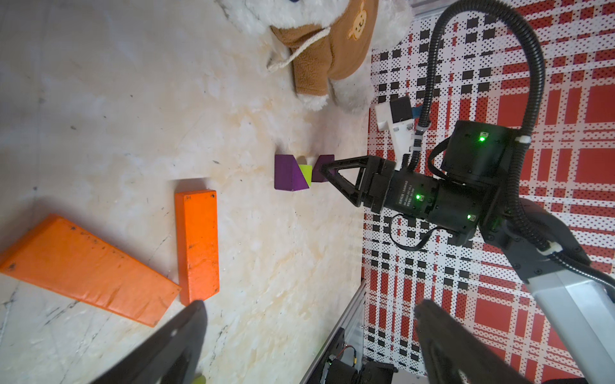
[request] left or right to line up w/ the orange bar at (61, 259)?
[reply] left
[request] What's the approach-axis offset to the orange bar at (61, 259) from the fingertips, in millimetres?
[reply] 24
